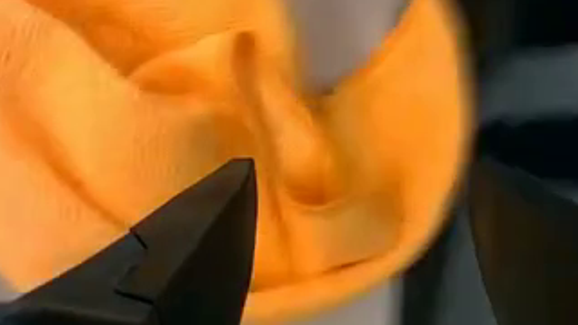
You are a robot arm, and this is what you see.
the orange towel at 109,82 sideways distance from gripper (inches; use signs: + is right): -2.7
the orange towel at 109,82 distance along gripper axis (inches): 2.4
